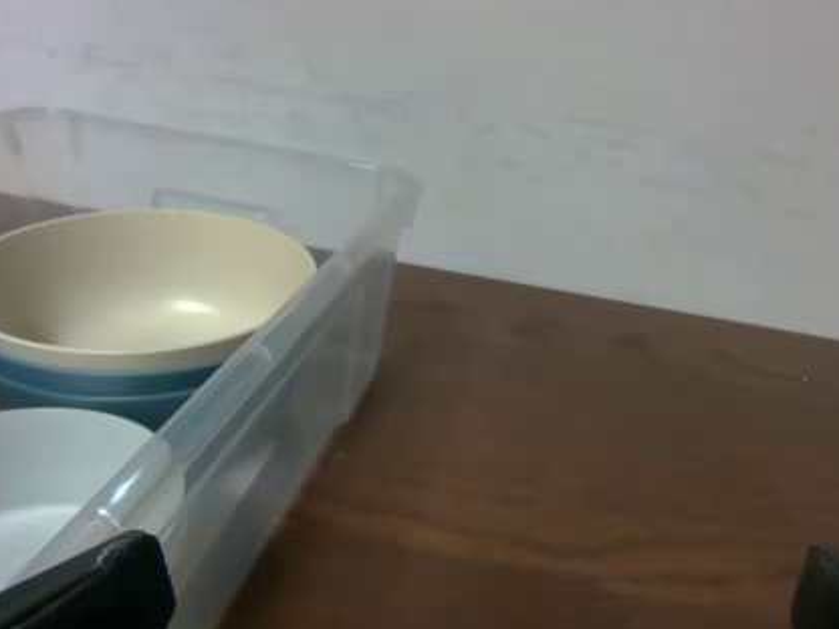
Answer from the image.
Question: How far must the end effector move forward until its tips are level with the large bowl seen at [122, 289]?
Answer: 296 mm

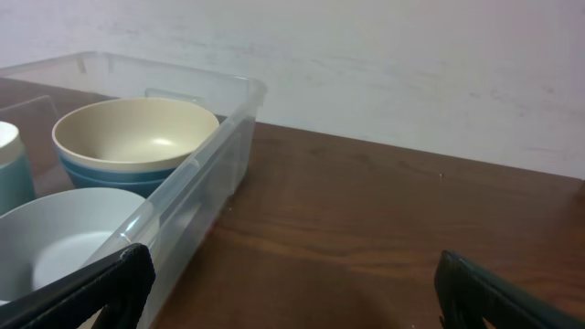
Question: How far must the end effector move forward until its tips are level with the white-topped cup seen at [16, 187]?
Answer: 151 mm

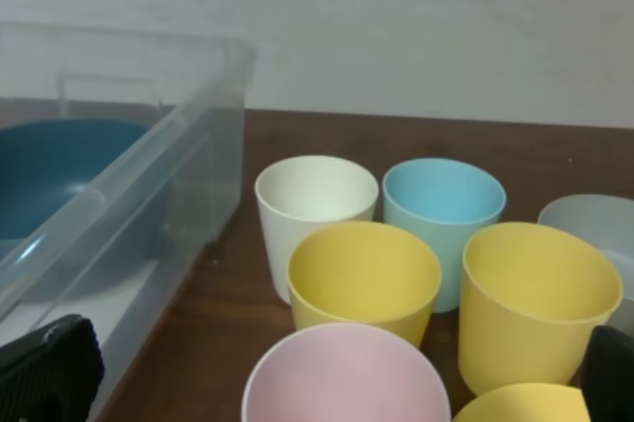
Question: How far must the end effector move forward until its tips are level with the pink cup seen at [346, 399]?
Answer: 96 mm

